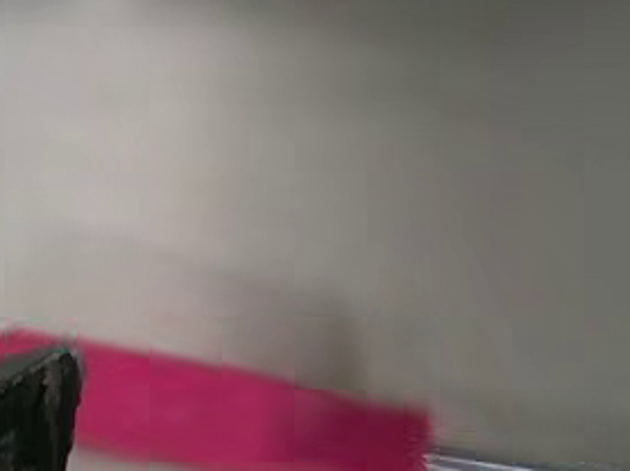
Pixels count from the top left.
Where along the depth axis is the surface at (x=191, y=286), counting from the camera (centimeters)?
About 17.1 cm.
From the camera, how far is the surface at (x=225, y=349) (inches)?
About 6.6 in.
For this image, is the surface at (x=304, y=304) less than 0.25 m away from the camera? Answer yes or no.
Yes.
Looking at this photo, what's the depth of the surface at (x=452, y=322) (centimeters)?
About 16.6 cm.
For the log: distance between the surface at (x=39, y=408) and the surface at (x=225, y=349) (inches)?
About 3.1 in.
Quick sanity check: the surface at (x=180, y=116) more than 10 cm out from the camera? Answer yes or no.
Yes.
